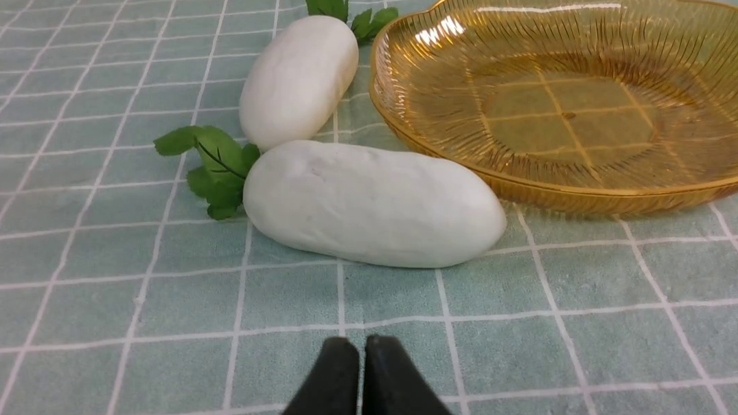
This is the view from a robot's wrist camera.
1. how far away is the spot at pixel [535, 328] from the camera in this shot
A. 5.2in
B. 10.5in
B. 10.5in
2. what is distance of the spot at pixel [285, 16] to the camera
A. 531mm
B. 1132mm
A. 531mm
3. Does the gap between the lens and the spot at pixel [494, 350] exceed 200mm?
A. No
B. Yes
B. Yes
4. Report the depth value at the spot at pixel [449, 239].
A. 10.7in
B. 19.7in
A. 10.7in
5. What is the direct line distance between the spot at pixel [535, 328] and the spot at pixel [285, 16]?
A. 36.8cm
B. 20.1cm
A. 36.8cm
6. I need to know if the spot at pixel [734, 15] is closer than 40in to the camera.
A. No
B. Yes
B. Yes
